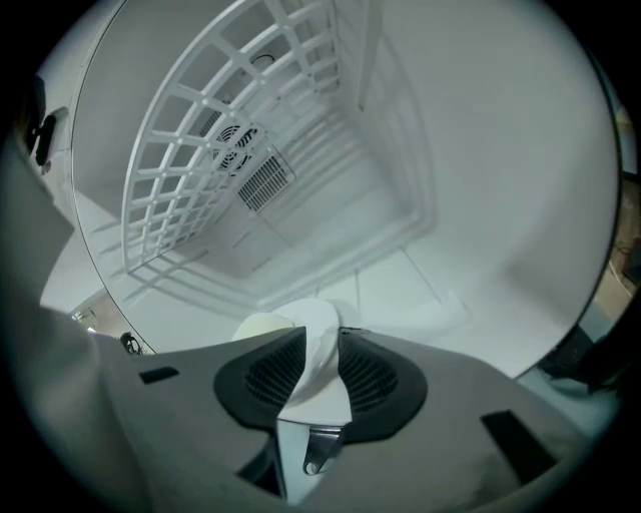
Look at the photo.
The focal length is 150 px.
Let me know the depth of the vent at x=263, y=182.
21.5 cm

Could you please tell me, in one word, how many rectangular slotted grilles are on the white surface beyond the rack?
One

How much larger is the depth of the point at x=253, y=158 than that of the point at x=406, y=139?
8.6 cm

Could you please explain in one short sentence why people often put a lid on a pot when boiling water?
A lid traps heat, so the water boils faster.

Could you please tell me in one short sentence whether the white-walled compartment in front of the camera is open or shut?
The white-walled compartment is open.

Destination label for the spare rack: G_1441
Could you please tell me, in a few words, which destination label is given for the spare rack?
G_1441

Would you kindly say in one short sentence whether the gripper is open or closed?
The gripper appears to be closed.

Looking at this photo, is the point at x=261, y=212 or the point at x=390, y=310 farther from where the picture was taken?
the point at x=261, y=212

